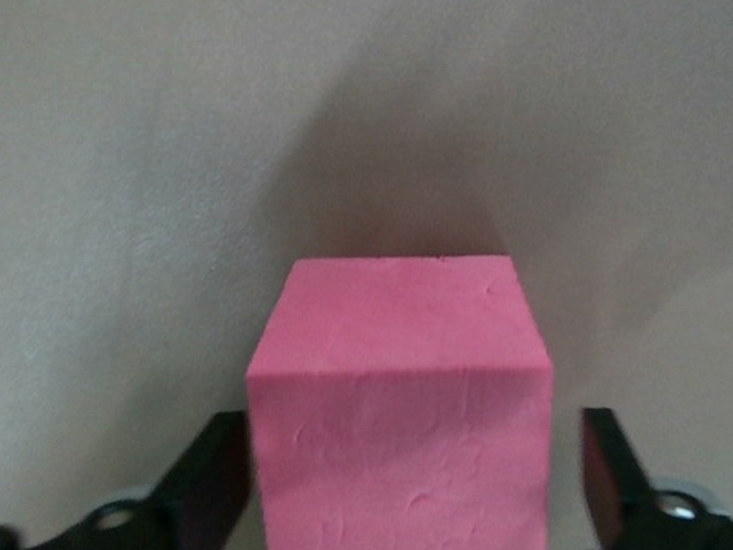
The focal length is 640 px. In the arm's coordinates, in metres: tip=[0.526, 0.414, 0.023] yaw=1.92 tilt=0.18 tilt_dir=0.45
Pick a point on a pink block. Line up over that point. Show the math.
Pink block: pixel (399, 372)
Where the gripper would land: (415, 427)
Error right in the picture ~ -0.001 m
Error up in the picture ~ 0.041 m
Picture right, in the arm's axes = (cos(yaw), sin(yaw)) = (cos(1.92), sin(1.92)) = (-0.342, 0.940)
Picture up, in the arm's axes = (-sin(yaw), cos(yaw)) = (-0.940, -0.342)
Move = error right * picture right + error up * picture up = -0.001 * (-0.342, 0.940) + 0.041 * (-0.940, -0.342) = (-0.038, -0.015) m
Target = tip + move = (0.526, 0.414) + (-0.038, -0.015) = (0.488, 0.399) m
Length of the move = sqrt((-0.038)**2 + (-0.015)**2) = 0.041 m
Lined up before moving (within 0.02 m)? 0.041 >= 0.02, so no
